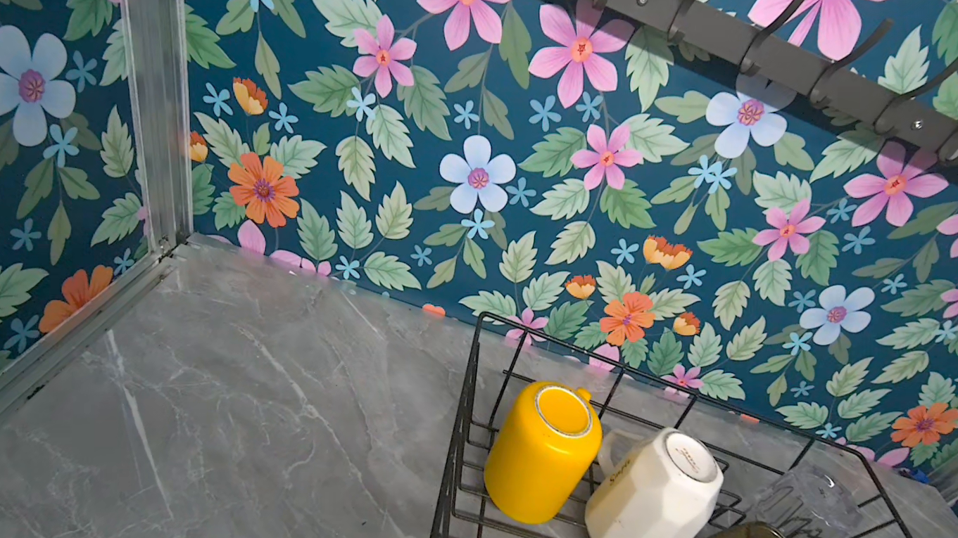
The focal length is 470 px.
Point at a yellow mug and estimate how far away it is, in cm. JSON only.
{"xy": [547, 442], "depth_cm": 37.2}
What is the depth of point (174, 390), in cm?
43.1
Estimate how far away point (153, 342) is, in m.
0.46
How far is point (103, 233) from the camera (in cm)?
52.3
